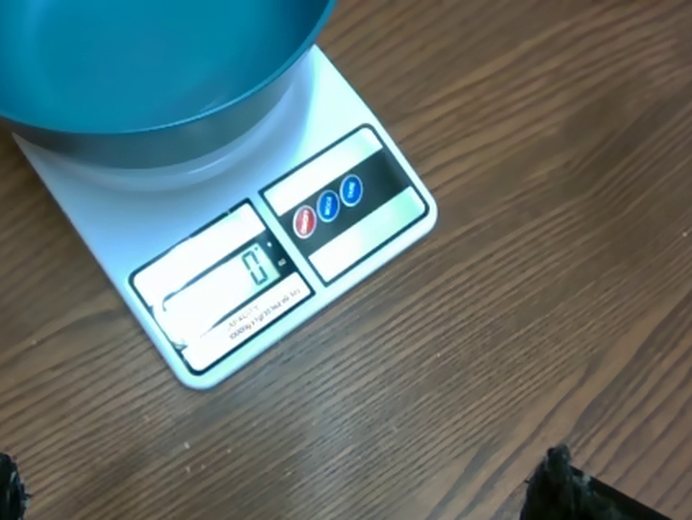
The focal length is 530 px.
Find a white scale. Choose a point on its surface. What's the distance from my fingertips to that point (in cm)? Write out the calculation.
Where the fingertips would meet: pixel (277, 485), depth: about 9.5 cm
White scale: pixel (235, 237), depth: about 24.8 cm
Ahead = object depth - fingertip depth = 24.8 - 9.5 = 15.3 cm
Right of the fingertips: about -2.1 cm
Down from the fingertips: about -6.1 cm
Total distance = sqrt(ahead^2 + right^2 + down^2) = sqrt(15.3^2 + (-2.1)^2 + (-6.1)^2) = 16.6 cm
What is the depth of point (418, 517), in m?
0.25
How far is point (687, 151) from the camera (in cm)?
30.1
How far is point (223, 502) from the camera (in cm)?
24.1
